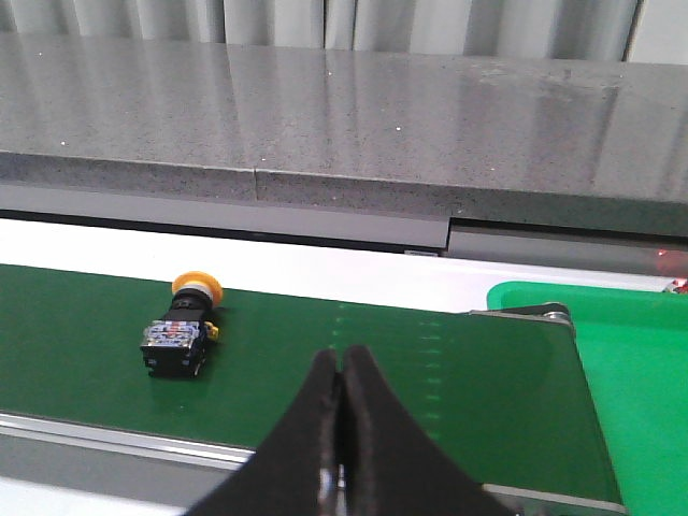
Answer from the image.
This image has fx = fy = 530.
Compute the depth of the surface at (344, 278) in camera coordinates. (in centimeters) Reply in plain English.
57.1 centimetres or so.
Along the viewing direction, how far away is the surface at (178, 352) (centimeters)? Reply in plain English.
The camera is 34.5 centimetres from the surface at (178, 352).
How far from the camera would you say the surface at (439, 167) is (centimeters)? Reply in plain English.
59.9 centimetres.
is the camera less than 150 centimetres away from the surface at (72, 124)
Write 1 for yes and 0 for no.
1
